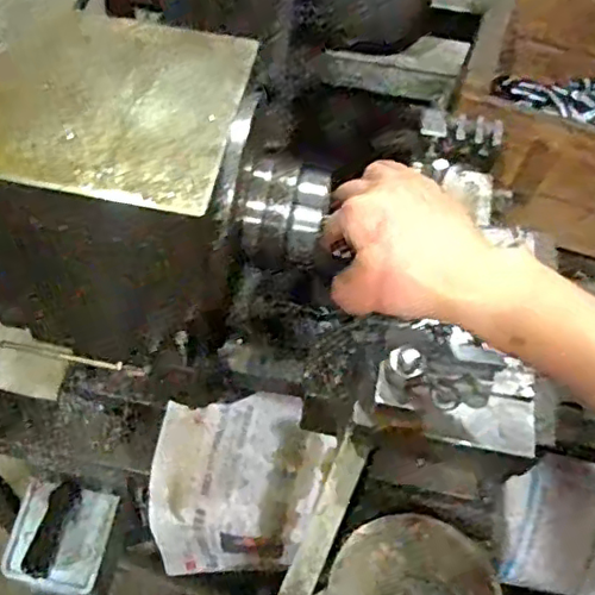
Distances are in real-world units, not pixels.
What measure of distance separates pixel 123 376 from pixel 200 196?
0.299 meters

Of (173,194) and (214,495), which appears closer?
(173,194)

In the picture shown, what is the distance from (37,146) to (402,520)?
1.040 ft

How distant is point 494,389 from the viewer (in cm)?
45.8

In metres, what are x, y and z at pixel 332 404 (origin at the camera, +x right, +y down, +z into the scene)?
(0.025, 0.078, 0.509)

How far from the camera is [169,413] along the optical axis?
2.028 ft

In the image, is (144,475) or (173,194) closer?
(173,194)

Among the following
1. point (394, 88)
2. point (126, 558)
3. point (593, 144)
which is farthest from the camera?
point (126, 558)

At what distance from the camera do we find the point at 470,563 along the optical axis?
0.418 meters

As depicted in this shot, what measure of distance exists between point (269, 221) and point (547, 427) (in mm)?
251

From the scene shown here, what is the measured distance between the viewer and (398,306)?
0.400 m

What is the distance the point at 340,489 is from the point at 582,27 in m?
0.660

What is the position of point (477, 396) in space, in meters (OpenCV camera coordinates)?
(0.115, 0.065, 0.457)

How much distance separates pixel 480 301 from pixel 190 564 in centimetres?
56.4

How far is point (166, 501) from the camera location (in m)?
0.630

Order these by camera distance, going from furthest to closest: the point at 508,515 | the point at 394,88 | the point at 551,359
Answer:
the point at 394,88 > the point at 508,515 > the point at 551,359

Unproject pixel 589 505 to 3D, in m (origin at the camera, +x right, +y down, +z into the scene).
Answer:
(0.245, 0.175, 0.599)

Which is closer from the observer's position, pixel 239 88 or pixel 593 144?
pixel 239 88

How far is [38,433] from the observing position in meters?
0.639

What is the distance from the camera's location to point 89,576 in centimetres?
61.1

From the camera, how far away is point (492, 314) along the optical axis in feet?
1.235

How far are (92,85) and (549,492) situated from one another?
48.3 cm

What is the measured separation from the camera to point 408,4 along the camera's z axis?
2.270ft
